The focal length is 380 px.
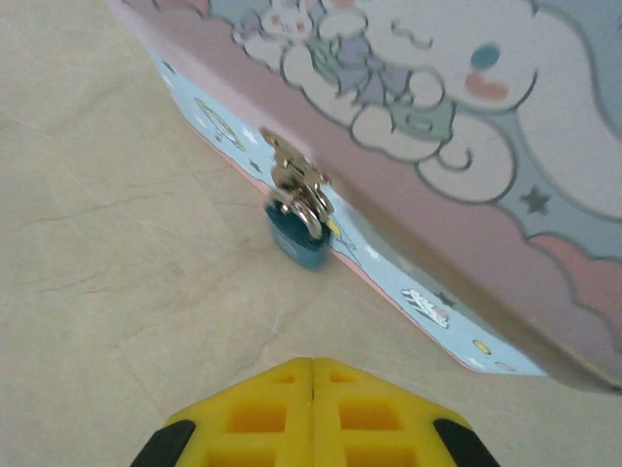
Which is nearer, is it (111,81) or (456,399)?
(456,399)

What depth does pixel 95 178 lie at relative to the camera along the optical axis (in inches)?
6.67

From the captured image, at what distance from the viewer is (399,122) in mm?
77

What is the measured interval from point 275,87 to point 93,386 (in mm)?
130

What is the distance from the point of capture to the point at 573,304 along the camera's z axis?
0.065m

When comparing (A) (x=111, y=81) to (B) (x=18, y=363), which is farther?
(A) (x=111, y=81)

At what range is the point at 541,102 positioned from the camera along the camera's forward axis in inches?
3.00

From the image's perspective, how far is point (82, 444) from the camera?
13.6cm

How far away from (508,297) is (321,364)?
42 mm

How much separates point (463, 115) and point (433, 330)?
7.6 centimetres

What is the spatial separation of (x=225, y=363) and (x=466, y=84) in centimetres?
11.9

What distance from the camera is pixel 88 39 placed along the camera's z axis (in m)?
0.196

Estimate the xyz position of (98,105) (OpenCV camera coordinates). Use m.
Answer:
(-0.100, -0.062, 0.182)

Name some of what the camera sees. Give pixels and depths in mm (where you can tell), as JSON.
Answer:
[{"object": "padlock", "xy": [295, 238], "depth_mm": 121}, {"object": "silver clasp", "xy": [290, 178]}, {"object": "tin", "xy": [438, 118], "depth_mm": 76}, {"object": "counter", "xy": [117, 292], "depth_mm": 153}]

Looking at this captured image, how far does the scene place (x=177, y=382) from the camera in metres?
0.140

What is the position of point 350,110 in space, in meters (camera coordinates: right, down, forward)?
(0.009, -0.025, 0.078)

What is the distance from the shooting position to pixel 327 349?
14.1 centimetres

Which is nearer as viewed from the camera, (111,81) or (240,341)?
(240,341)
